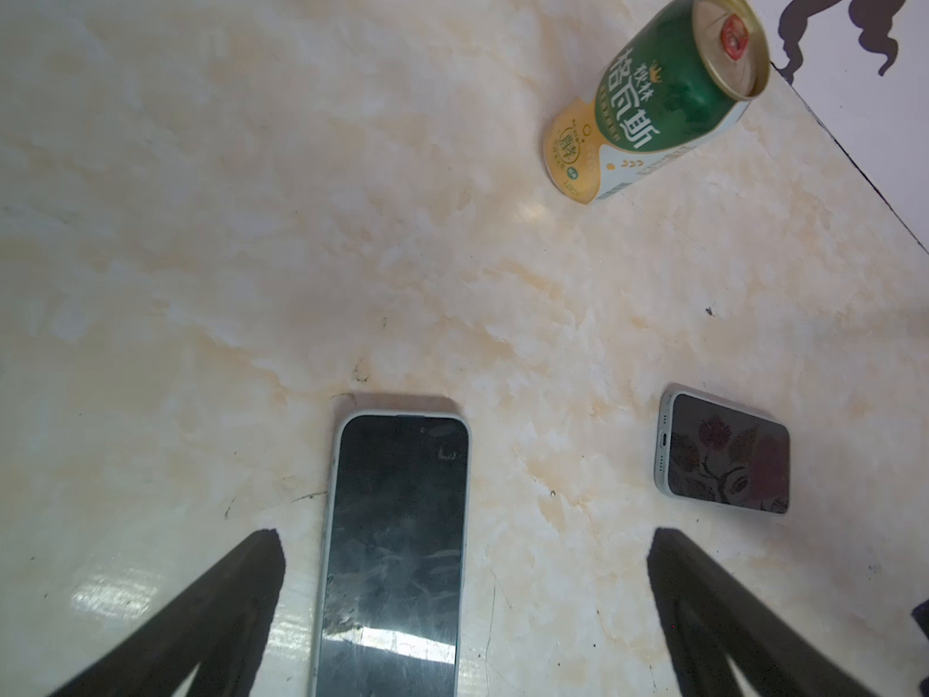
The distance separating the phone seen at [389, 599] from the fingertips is 13.4 centimeters.
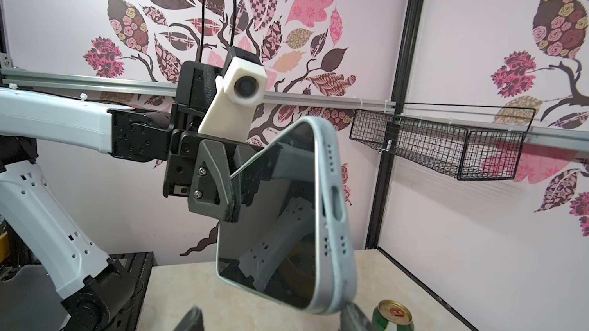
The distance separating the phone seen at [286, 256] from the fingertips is 2.7 centimeters.
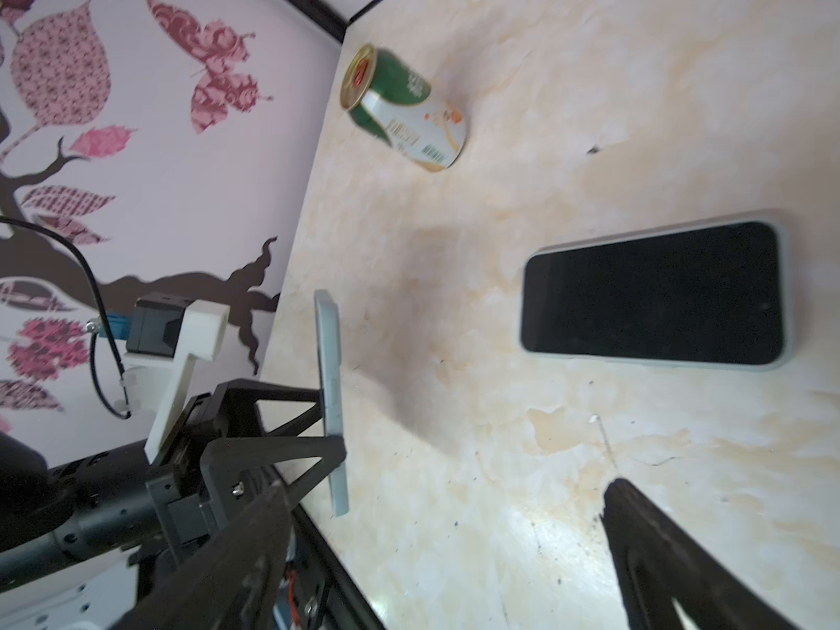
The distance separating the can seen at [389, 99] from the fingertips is 29.6 centimeters.
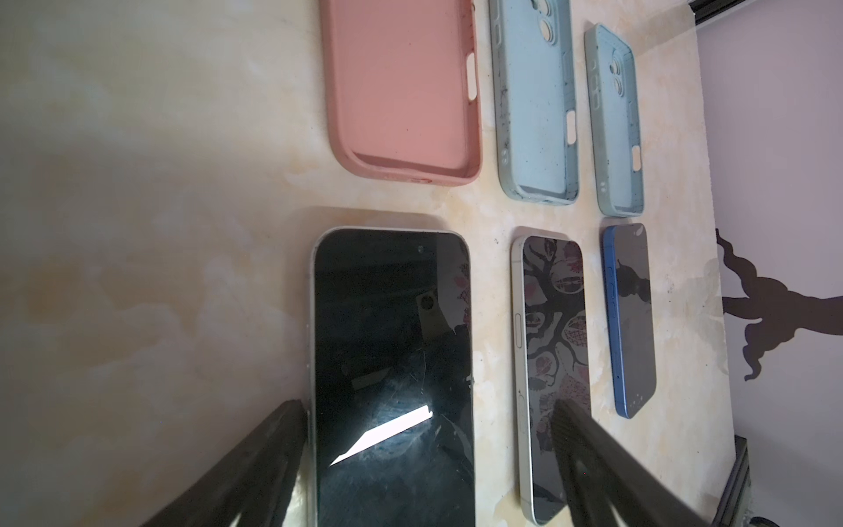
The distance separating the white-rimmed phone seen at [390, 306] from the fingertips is 3.9 centimeters.
